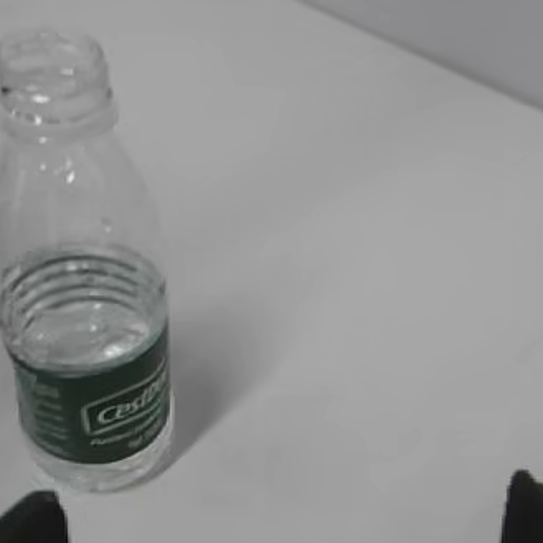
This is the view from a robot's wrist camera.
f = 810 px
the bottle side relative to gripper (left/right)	left
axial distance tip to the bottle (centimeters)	14
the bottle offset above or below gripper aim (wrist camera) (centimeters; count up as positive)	1
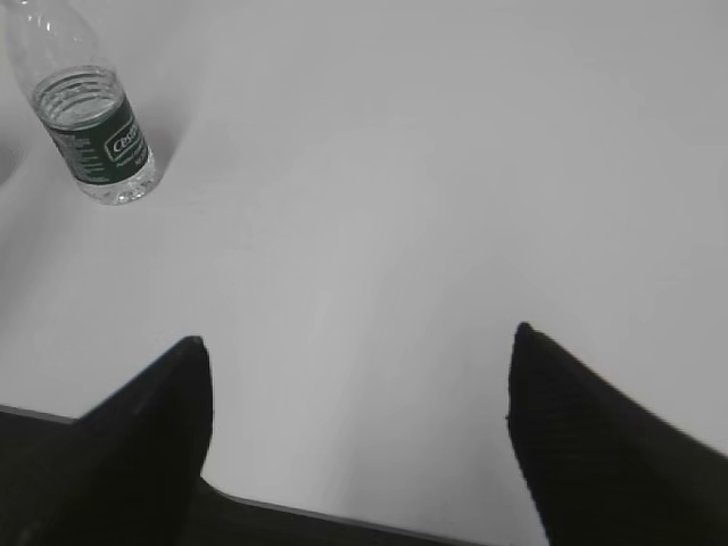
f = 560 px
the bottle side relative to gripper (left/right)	left
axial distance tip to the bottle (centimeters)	27
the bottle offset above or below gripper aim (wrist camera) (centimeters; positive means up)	3
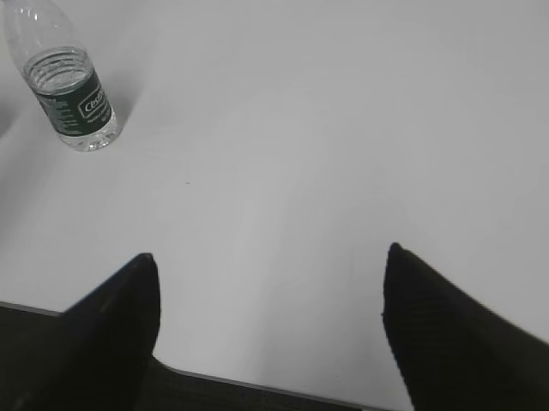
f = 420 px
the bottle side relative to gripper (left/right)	left
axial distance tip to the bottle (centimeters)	27
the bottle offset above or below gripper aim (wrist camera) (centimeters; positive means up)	3
